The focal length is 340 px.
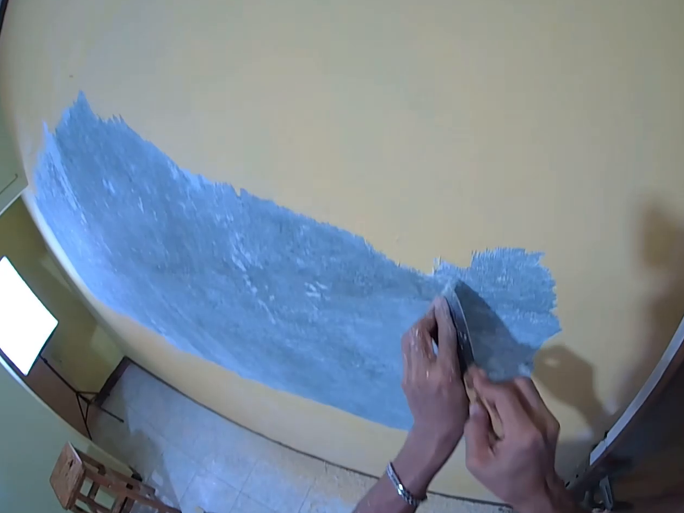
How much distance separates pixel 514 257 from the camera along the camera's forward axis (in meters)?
0.315

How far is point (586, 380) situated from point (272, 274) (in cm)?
51.8

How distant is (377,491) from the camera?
308 mm

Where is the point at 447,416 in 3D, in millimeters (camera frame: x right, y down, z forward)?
(102, 160, 295)

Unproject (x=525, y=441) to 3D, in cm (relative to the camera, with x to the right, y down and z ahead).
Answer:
(13.6, 14.2, 19.9)

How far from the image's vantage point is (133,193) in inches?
23.42

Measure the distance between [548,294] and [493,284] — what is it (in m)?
0.067

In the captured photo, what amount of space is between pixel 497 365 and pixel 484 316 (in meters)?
0.104

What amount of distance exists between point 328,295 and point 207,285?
326 millimetres

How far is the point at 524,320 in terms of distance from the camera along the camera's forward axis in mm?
358

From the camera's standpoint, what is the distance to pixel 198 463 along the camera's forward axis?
1.835 m

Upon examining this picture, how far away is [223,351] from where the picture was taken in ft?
2.984

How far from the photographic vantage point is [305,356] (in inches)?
27.04

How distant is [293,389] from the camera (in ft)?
2.805

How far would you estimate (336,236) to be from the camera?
41.3 centimetres

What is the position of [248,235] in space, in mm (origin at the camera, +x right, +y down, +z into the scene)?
(-142, -33, 493)
